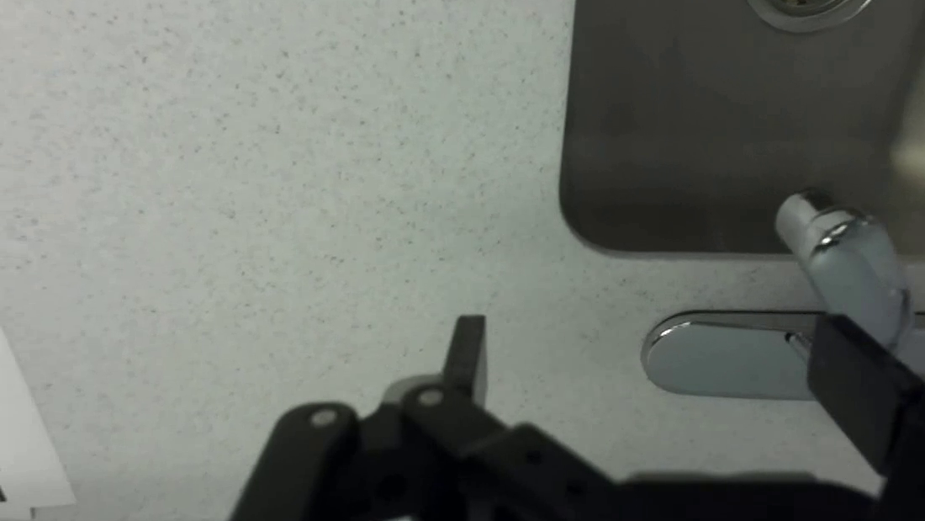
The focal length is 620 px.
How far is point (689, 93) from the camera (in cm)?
45.7
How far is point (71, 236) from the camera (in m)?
0.306
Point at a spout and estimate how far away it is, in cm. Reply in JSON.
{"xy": [856, 278], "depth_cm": 18.9}
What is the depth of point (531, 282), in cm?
34.9
